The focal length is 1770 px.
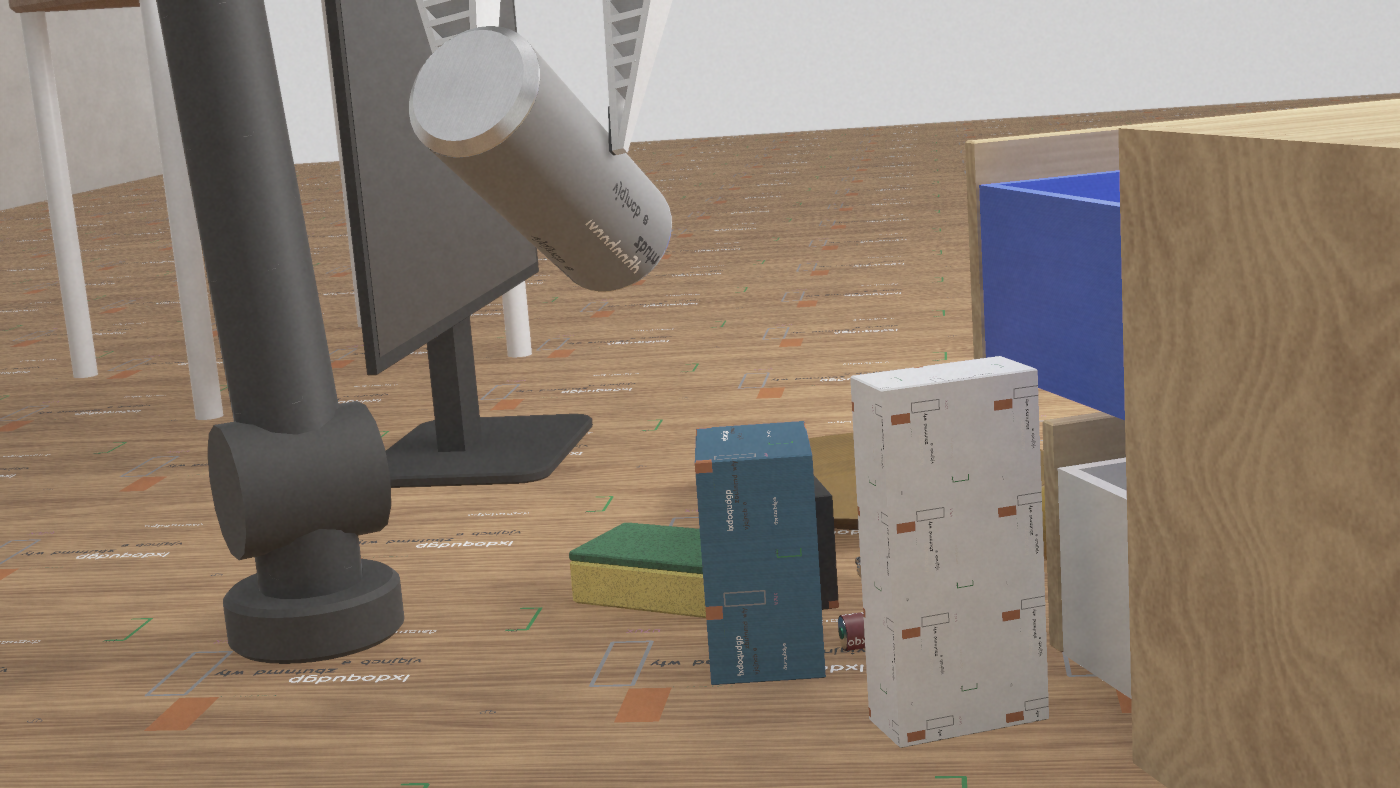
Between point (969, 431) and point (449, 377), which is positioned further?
point (449, 377)

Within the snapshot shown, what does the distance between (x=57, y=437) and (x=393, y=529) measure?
600 millimetres

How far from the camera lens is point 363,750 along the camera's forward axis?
3.082 ft

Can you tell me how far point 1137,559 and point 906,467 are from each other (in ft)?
0.39

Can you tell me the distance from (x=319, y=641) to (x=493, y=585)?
0.16 m

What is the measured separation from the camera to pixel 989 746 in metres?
0.89

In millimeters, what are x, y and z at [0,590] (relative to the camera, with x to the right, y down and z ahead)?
(-506, 142, 1277)

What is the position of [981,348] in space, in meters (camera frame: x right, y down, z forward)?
(0.161, -0.026, 1.011)

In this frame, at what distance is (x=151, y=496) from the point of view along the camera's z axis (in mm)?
1520

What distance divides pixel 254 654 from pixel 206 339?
794 mm

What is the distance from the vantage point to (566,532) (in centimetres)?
131.9

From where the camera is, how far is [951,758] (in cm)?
87.6

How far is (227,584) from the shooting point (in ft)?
4.11

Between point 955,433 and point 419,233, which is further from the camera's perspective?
point 419,233

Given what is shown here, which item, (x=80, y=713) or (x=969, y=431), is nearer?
(x=969, y=431)

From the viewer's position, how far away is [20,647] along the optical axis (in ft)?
3.77

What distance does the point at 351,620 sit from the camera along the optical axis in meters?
1.08
